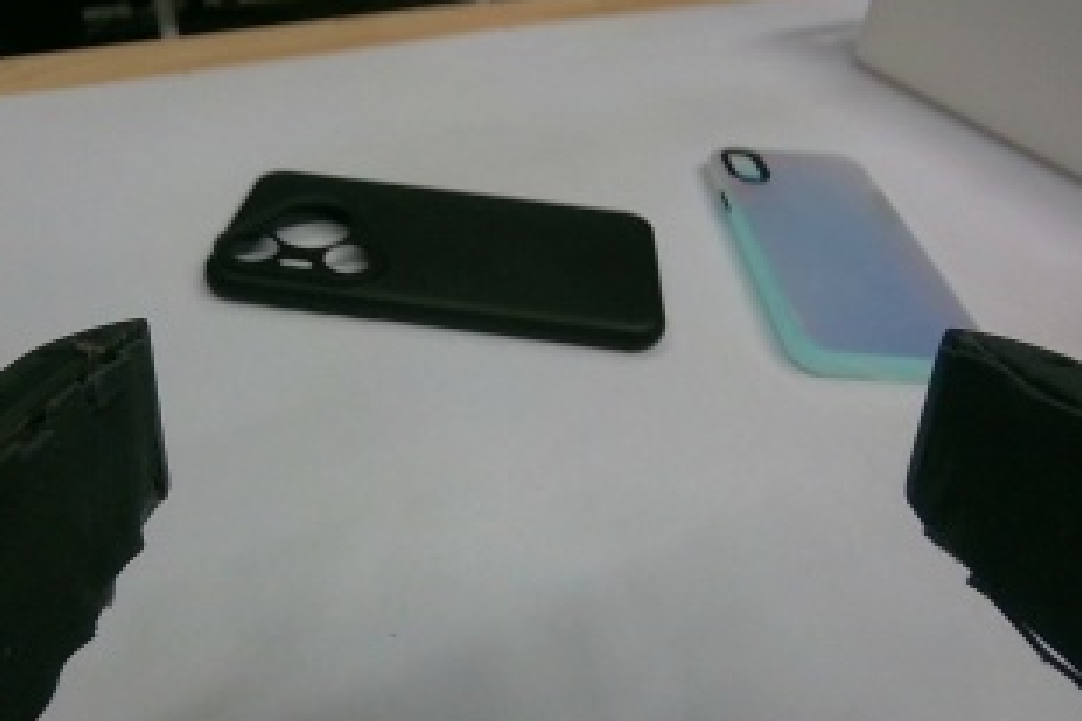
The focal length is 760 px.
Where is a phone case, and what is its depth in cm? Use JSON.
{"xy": [425, 257], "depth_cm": 28.1}
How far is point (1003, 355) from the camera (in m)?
0.075
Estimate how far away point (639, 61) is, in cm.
45.8
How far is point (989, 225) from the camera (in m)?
0.348
